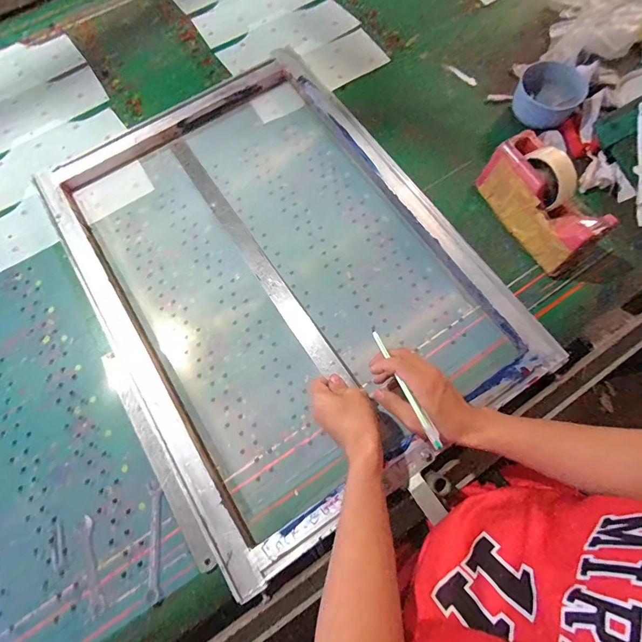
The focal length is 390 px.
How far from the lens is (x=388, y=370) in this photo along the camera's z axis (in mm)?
478

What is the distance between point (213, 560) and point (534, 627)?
0.364 metres

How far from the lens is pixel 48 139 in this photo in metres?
0.724

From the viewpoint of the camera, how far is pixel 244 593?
473mm

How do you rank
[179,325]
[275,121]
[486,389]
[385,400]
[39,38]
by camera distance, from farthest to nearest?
[39,38]
[275,121]
[179,325]
[486,389]
[385,400]

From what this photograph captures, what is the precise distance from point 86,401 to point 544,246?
714 millimetres

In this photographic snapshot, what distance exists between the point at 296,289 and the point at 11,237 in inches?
19.65

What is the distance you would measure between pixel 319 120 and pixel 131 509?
694mm

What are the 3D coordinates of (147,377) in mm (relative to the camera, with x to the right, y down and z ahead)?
(-251, 82, 565)

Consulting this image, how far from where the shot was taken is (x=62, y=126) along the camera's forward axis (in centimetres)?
73.2

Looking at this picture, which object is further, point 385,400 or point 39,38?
point 39,38

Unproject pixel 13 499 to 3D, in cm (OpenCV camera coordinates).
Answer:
(-41.0, 23.8, 52.2)

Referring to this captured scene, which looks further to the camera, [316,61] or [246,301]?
[316,61]

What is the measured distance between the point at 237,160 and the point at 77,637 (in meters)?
0.723

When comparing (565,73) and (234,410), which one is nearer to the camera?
(234,410)

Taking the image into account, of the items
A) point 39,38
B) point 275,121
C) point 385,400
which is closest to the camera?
point 385,400

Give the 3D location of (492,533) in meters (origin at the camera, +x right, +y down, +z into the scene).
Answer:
(0.181, 0.225, 0.414)

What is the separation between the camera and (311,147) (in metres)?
0.700

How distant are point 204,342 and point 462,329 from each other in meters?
0.392

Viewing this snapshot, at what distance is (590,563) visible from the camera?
0.961 ft

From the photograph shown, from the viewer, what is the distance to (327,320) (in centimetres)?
60.2

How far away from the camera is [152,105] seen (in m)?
0.751

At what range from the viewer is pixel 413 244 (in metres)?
0.637
